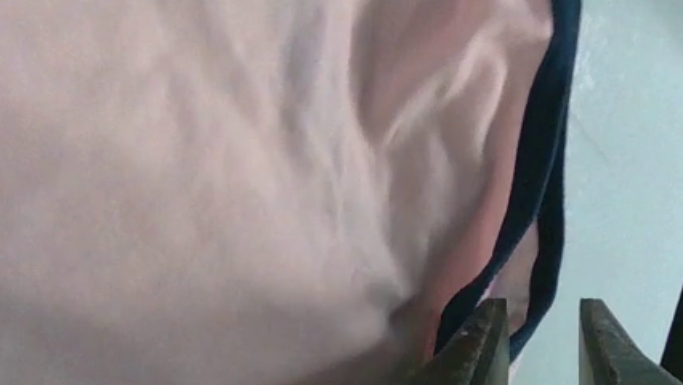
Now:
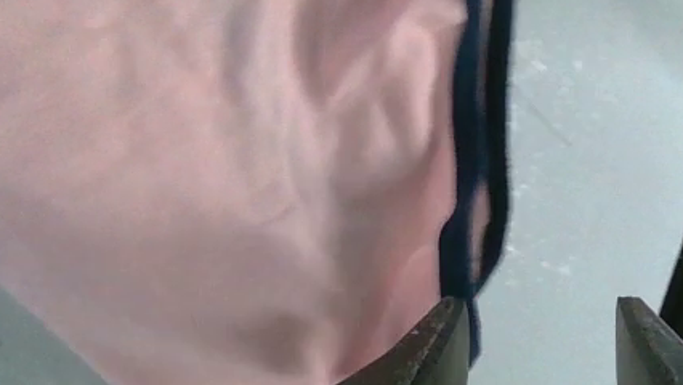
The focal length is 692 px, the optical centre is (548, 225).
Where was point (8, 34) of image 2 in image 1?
[35, 92]
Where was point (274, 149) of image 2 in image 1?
[339, 203]
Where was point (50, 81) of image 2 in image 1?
[88, 148]
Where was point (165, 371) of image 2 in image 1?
out of view
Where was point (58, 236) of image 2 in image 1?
[102, 347]
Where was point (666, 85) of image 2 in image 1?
out of view
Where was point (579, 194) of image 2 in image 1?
[616, 210]
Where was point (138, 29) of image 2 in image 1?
[192, 70]
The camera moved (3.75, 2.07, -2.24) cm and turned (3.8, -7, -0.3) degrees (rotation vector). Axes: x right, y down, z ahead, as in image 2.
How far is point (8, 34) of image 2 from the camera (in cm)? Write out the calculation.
Same point in image 1: (35, 92)
Lens distortion: too large to triangulate
Depth ~ 11.2 cm
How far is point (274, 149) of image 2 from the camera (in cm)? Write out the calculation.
Same point in image 1: (339, 203)
Lens distortion: small
Corrected for the turn = (339, 203) rotated by (-3.8, 7, 0.3) degrees = (428, 248)
Parallax in x = 428 - 274 = 154 px
Pixels from centre = 428 - 548 = -120 px
Depth = (focal length * move right - pixels from centre * move ahead) / parallax = (692 * 3.75 - (-120) * (-2.24)) / 154 = (2595 - 268.8) / 154 = 2326.2 / 154 = 15.1 cm
